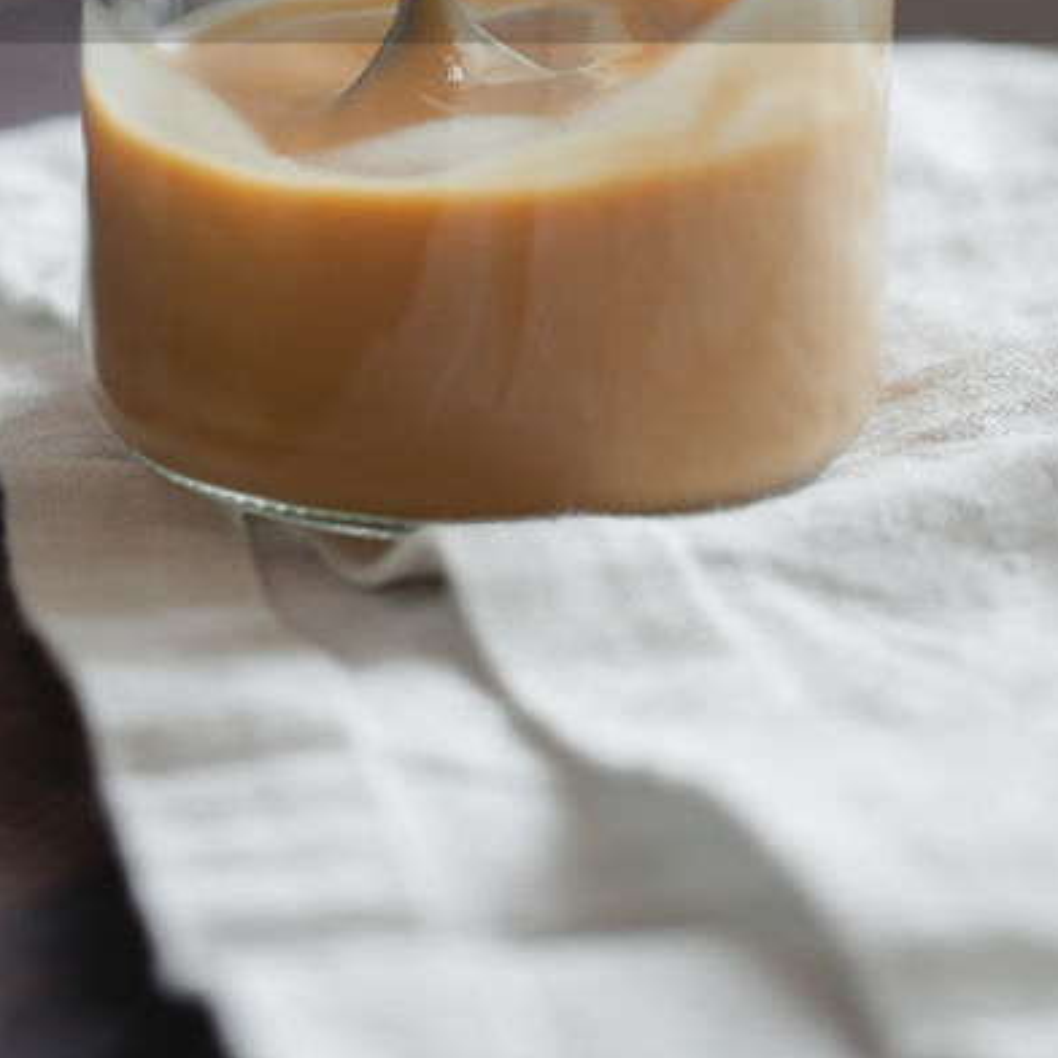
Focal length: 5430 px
Operator: Please report the distance between the lens and the caramel sauce at x=487, y=249. (Unit: inches) Use a full sentence.
Robot: Seen from the camera, the caramel sauce at x=487, y=249 lies at a depth of 18.3 inches.
